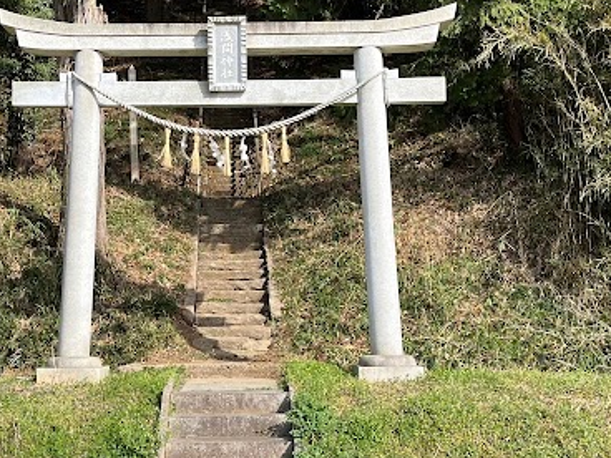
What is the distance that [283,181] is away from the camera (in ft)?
49.4

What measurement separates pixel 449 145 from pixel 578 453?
869 cm

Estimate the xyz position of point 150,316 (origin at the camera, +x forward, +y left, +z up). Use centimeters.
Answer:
(1119, 204, -114)

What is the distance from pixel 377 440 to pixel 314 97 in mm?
3444

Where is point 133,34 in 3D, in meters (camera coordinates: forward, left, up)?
(8.06, 1.61, 1.82)

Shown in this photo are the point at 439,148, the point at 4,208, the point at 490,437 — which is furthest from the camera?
the point at 439,148

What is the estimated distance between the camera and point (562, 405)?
680cm

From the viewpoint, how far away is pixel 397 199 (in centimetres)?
1349

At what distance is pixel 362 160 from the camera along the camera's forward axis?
8195 millimetres

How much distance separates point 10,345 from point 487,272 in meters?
6.16

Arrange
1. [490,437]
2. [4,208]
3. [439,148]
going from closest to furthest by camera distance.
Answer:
[490,437] → [4,208] → [439,148]

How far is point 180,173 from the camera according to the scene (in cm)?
1542

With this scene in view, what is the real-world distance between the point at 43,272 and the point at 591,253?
6996 millimetres

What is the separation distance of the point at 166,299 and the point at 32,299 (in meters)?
1.80

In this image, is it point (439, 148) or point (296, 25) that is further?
point (439, 148)

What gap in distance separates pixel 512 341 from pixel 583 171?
234 cm

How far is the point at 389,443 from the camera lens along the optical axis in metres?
6.27

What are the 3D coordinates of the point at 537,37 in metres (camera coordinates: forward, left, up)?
(10.79, -2.76, 2.30)

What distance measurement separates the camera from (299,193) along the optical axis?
14431 millimetres

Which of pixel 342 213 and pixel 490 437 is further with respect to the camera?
pixel 342 213

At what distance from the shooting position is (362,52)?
8.19m

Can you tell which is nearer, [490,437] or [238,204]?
[490,437]

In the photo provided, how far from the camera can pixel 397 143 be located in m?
15.1
